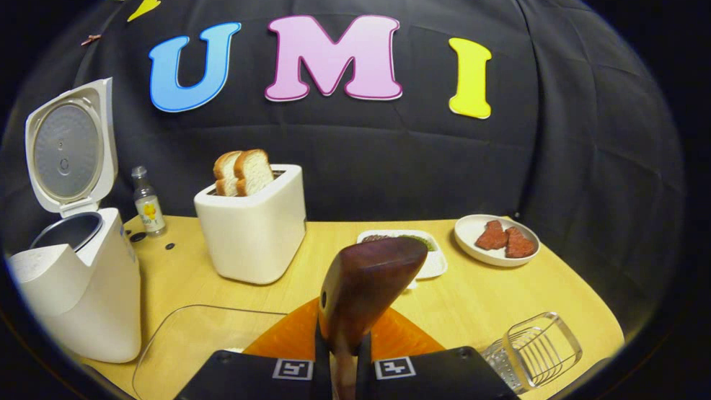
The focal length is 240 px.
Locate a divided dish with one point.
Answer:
(430, 256)

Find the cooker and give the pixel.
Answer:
(84, 285)

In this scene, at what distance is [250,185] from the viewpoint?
30.2cm

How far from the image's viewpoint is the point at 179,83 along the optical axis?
41.4 centimetres

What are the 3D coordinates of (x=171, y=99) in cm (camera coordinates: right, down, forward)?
(-51.6, -32.4, 42.7)

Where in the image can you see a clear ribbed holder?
(538, 349)

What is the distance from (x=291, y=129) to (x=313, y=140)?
64 mm

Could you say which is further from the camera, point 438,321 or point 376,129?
point 376,129

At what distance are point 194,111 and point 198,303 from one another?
540mm

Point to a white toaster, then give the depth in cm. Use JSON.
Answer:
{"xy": [253, 227], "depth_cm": 27.9}

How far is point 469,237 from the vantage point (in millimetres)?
460

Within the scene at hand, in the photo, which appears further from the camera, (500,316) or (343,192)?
(343,192)

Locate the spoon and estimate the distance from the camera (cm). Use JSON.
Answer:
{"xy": [368, 285], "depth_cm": 6.3}

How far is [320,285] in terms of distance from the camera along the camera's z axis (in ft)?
1.087

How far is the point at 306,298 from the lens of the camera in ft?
0.996

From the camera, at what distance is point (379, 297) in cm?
6.7

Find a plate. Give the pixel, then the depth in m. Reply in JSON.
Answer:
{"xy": [471, 230], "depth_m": 0.482}

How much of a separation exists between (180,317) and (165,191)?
51.4 cm

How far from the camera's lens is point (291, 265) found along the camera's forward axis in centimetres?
38.0

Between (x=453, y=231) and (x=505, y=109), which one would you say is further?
(x=505, y=109)

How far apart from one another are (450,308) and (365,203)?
0.418 meters

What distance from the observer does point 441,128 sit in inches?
23.17

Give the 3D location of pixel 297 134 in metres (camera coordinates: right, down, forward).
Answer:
(-0.145, -0.188, 0.544)
